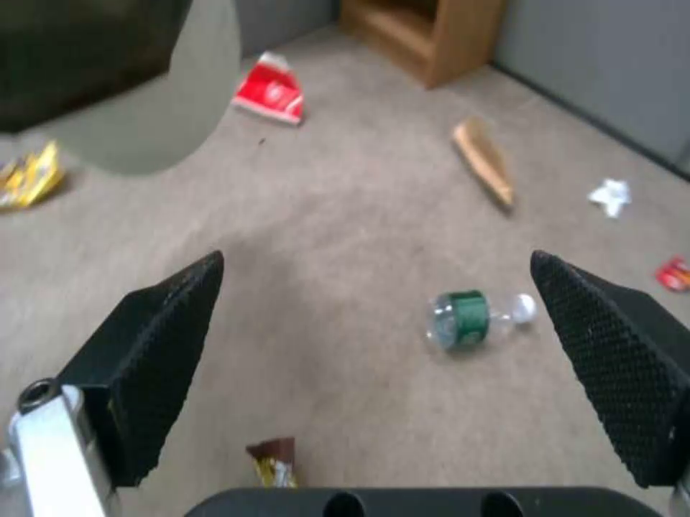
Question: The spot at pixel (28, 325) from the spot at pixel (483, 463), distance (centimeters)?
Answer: 54.8 cm.

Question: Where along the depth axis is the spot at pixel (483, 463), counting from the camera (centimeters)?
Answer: 39.6 cm.

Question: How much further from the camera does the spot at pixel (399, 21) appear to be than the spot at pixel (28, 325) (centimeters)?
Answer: 67.3 cm.

